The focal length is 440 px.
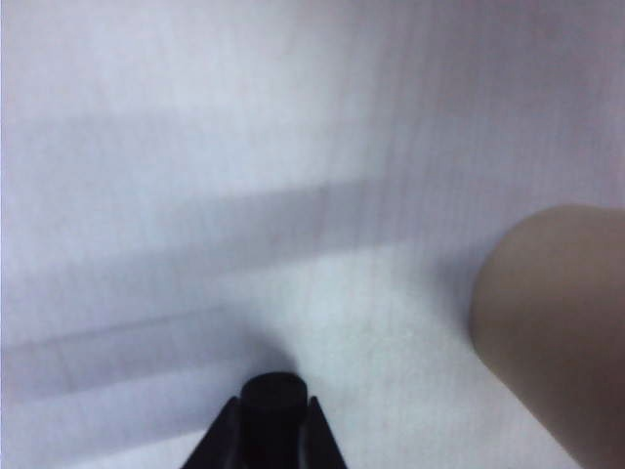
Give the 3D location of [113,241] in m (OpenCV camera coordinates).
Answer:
(-0.040, 0.002, 0.087)

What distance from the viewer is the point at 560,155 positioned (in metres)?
0.109

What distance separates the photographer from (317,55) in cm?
8.9

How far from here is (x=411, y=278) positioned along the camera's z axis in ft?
0.348

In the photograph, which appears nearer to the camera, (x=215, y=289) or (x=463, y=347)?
(x=215, y=289)

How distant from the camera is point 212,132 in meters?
0.087

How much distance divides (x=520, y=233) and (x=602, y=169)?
0.092ft

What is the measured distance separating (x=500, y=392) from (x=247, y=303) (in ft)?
0.245

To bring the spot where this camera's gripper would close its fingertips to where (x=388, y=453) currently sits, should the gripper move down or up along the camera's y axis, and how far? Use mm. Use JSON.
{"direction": "down", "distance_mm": 20}

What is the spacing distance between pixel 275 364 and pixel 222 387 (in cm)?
1.3

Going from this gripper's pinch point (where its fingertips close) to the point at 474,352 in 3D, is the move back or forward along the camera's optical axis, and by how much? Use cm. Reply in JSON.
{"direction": "forward", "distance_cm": 2.0}

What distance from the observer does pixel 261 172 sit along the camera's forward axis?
9.1cm

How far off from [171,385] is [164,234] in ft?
0.110

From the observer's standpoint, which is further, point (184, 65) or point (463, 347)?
point (463, 347)

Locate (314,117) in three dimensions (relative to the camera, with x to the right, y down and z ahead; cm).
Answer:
(-0.1, -2.4, 9.1)

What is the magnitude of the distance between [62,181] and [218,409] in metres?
0.058

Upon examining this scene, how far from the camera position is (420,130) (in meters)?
0.098

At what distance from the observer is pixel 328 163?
0.309 ft

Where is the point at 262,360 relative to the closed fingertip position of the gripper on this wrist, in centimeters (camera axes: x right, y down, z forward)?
(-0.4, -0.8, 0.5)

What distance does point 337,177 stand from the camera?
0.313 ft

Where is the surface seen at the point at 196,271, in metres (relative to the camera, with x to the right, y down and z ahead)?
(-0.025, 0.008, 0.092)

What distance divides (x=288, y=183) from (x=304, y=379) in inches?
1.83

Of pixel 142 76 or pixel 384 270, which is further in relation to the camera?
pixel 384 270

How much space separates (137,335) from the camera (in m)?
0.092

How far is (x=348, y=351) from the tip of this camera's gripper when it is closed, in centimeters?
2.1
